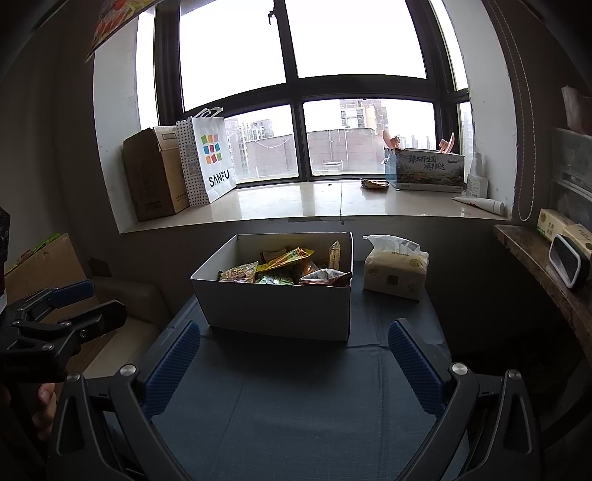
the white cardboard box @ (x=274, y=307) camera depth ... 374 millimetres
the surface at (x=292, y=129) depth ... 1010 millimetres
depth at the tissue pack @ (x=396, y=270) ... 430 millimetres
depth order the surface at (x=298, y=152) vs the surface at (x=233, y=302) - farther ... The surface at (x=298, y=152)
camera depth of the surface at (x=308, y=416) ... 260 millimetres
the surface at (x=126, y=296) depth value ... 833 millimetres
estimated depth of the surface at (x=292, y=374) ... 330 millimetres
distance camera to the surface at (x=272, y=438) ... 232 millimetres
